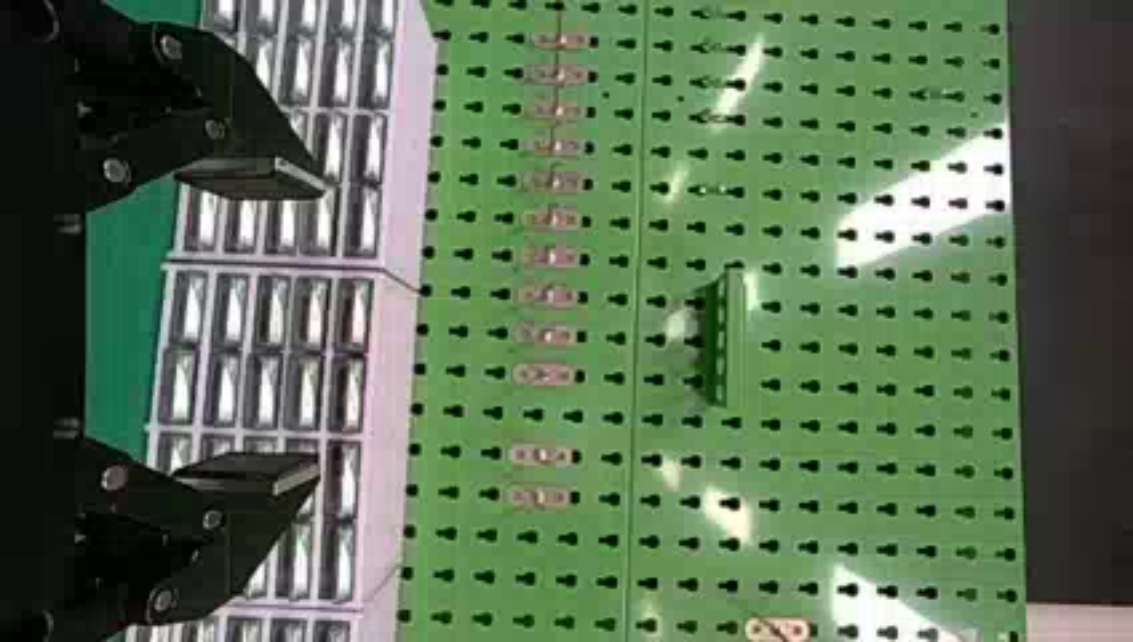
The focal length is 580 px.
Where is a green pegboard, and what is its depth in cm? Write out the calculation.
Position in the image: (789, 415)
Endpoints: (423, 321), (1014, 321)
Apparent size = 1014 - 423 = 591 px
Physical size: about 77.0 cm
Depth = focal length * physical size / apparent size = 580 * 77.0 / 591 = 75.6 cm
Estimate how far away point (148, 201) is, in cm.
55.8
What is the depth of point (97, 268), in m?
0.503
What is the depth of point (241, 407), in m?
0.565
